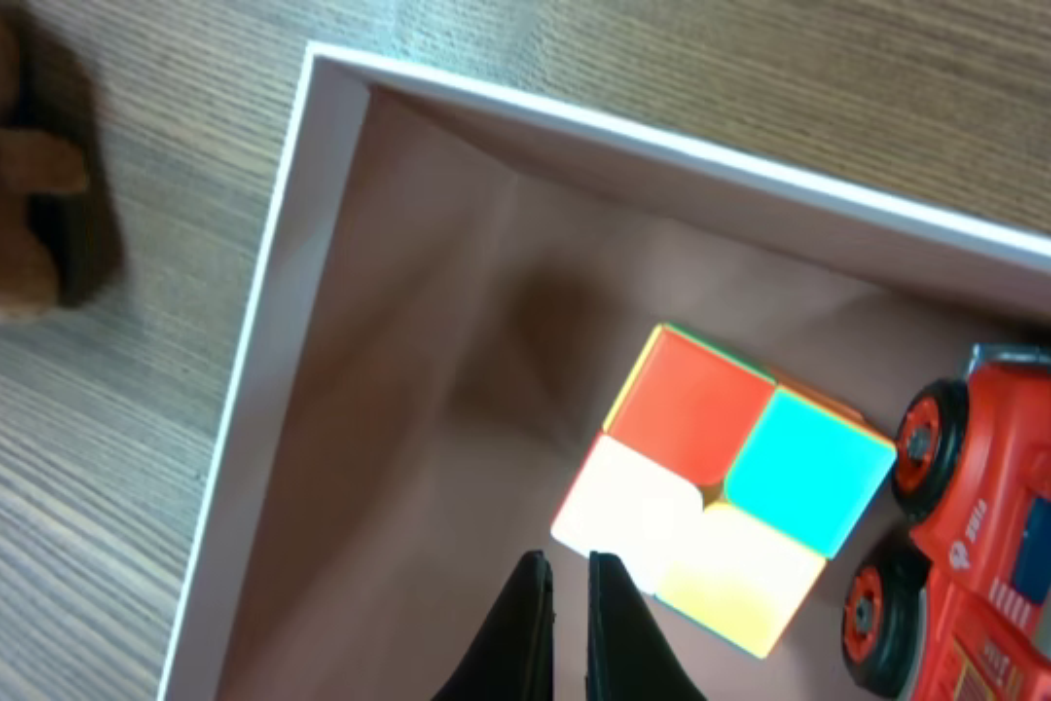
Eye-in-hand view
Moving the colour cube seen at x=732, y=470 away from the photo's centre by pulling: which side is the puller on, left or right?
right
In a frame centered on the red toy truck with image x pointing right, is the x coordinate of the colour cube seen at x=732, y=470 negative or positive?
negative
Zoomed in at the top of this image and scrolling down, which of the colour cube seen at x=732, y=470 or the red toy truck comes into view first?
the colour cube
